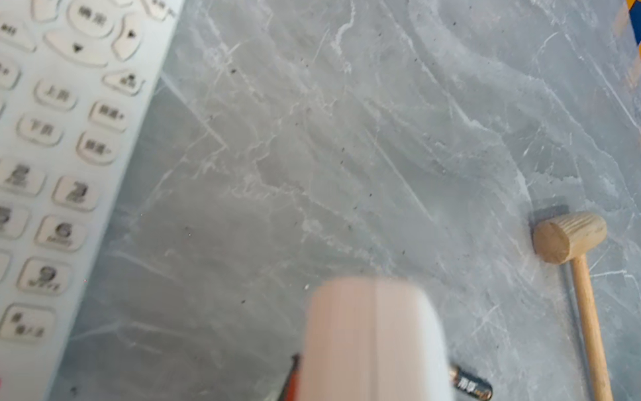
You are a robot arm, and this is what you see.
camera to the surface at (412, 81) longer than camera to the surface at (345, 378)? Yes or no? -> Yes
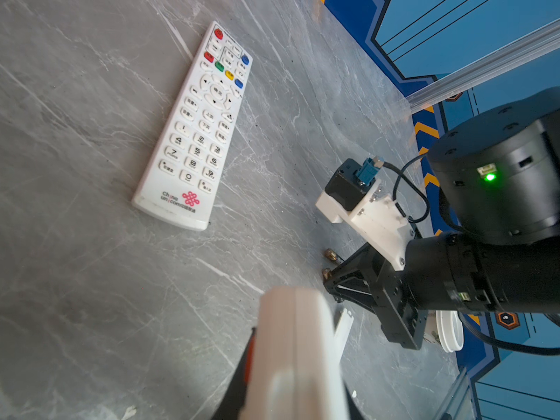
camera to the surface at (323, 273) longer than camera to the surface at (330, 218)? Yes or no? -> Yes
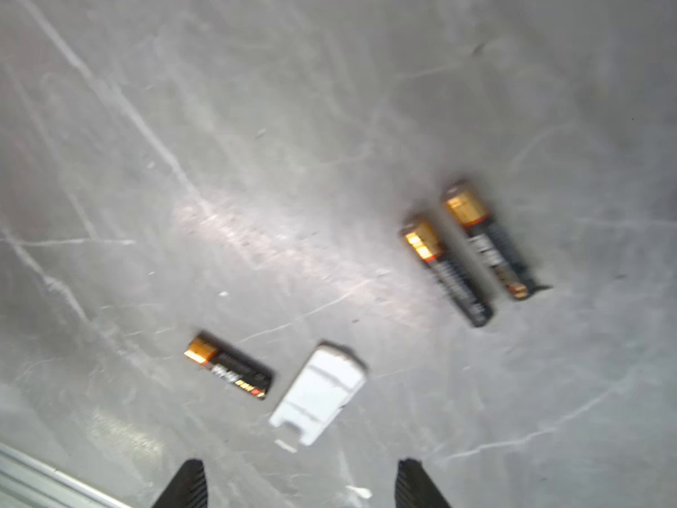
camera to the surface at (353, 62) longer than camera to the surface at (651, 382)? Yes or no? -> No
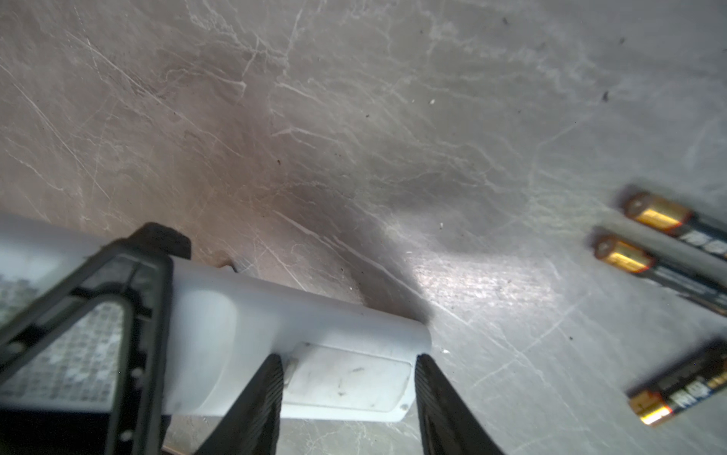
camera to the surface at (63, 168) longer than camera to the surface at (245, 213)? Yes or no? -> Yes
